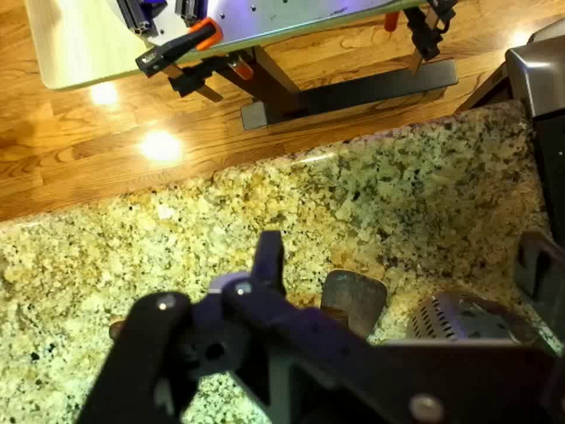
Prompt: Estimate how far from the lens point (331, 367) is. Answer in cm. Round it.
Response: 8 cm

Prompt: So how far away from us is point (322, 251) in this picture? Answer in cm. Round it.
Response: 51 cm

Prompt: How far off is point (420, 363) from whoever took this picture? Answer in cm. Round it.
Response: 8 cm

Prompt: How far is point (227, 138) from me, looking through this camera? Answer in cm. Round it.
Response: 146 cm

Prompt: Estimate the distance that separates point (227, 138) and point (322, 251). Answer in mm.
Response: 1019 mm

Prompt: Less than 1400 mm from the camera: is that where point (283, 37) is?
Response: Yep

